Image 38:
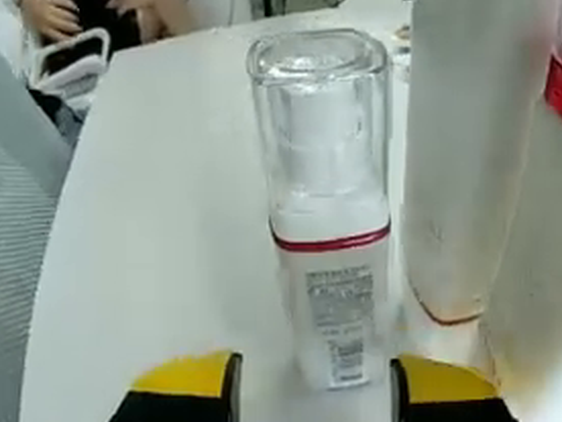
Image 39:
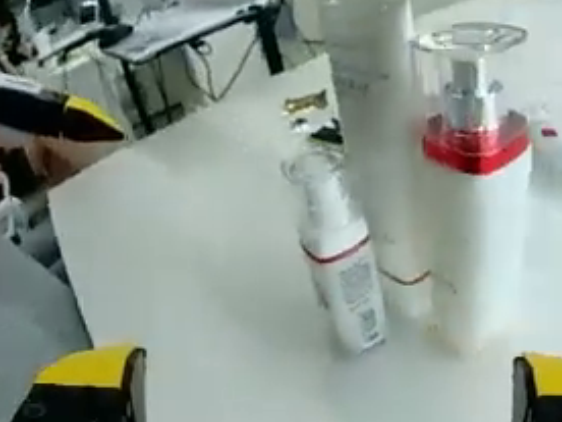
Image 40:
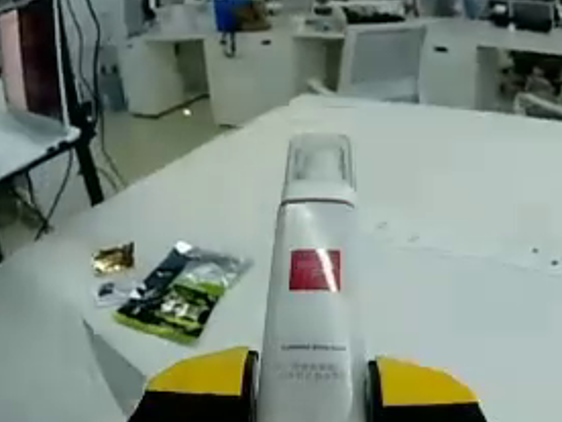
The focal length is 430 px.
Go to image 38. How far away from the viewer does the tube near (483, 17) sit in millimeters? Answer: Roughly 72 mm from the viewpoint.
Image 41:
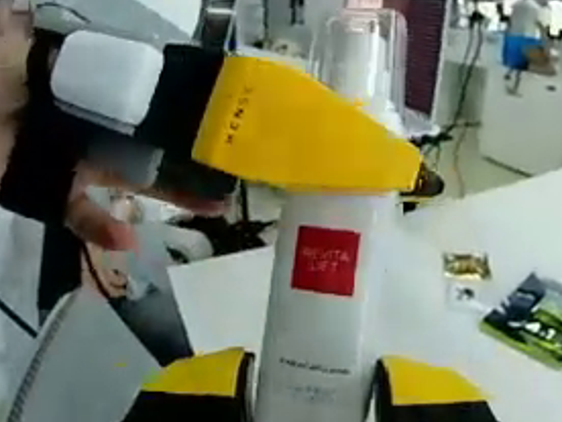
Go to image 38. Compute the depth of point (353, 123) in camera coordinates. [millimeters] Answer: Maybe 81 mm.
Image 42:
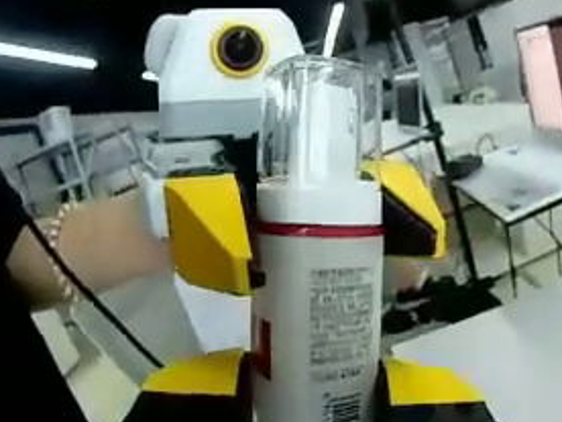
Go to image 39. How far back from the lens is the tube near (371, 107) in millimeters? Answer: I'd say 180 mm.
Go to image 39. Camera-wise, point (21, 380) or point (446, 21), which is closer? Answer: point (21, 380)
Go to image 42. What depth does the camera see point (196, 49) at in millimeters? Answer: 188 mm from the camera.
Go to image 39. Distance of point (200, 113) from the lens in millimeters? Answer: Depth: 673 mm.
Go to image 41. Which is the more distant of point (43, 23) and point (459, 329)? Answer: The more distant is point (459, 329).
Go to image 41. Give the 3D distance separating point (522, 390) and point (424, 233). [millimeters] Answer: Approximately 333 mm.
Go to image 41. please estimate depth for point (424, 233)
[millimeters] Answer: It's about 644 mm away.
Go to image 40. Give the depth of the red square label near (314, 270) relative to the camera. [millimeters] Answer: Close to 127 mm.
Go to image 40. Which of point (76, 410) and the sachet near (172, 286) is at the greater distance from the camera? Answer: the sachet near (172, 286)
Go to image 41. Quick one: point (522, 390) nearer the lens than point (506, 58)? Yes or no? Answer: yes
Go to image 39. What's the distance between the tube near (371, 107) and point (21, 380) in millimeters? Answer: About 264 mm, straight-line.
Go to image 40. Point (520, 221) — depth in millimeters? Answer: Approximately 550 mm.
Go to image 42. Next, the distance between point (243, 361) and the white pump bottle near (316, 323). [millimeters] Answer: About 27 mm apart.
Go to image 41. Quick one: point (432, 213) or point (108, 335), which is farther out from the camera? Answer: Point (432, 213) is further.
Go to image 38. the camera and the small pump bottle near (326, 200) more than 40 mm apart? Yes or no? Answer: yes
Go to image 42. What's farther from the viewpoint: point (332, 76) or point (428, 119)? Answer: I'd go with point (428, 119).
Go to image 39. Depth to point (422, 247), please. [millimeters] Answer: Looks like 205 mm.
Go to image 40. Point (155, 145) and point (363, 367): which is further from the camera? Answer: Point (155, 145) lies farther out.
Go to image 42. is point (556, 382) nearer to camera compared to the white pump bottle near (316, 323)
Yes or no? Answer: no
